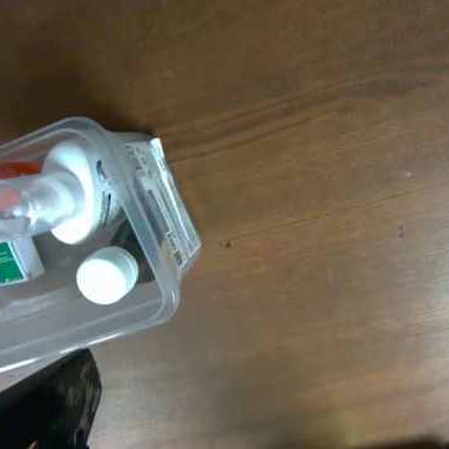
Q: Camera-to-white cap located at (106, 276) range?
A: Close to 229 mm.
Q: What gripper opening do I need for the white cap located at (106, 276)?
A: Probably around 34 mm.
